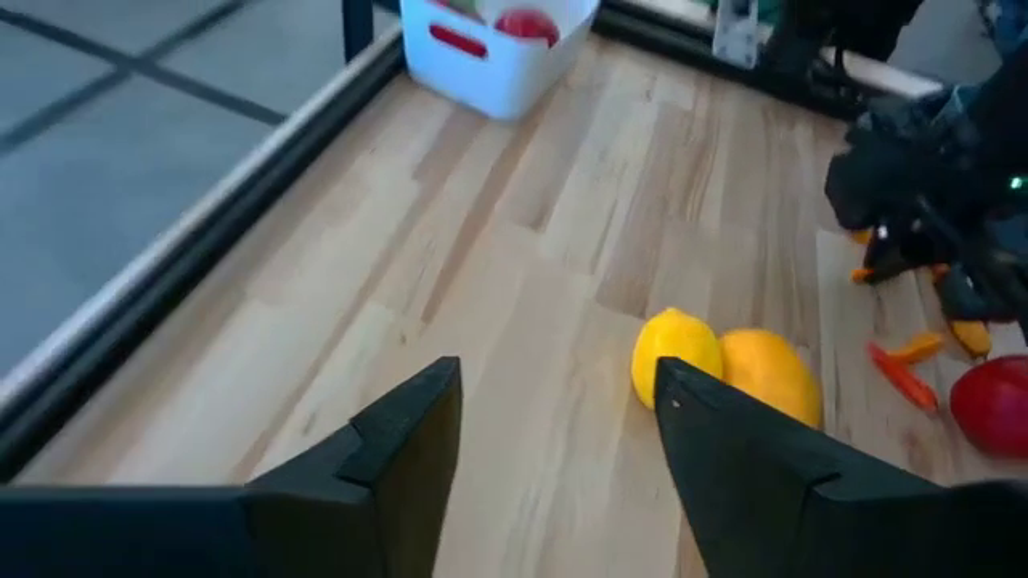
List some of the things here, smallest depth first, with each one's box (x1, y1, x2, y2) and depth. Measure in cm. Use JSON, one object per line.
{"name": "yellow lemon", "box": [721, 329, 822, 429], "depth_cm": 30.1}
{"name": "yellow lemon", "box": [631, 308, 723, 409], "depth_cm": 30.8}
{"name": "red chili pepper", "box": [867, 344, 938, 413], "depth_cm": 36.3}
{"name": "white plastic basket", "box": [402, 0, 599, 120], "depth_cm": 43.4}

